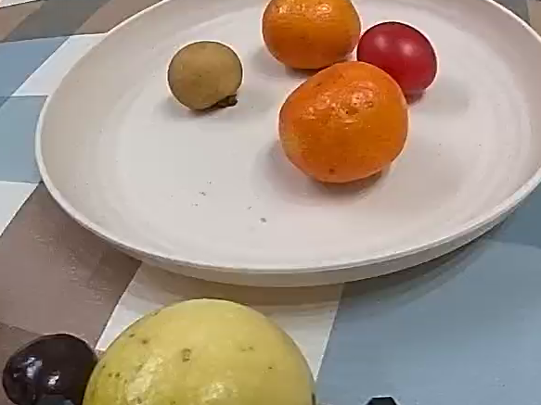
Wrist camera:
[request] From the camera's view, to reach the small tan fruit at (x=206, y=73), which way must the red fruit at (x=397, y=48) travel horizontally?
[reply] left
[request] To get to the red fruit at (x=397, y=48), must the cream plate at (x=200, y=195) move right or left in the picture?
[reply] right
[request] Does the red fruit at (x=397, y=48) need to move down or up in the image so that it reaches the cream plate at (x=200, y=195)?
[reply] down
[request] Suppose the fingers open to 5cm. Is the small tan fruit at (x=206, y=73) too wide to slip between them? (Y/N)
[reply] N
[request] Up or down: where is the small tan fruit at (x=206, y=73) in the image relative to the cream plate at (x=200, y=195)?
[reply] up
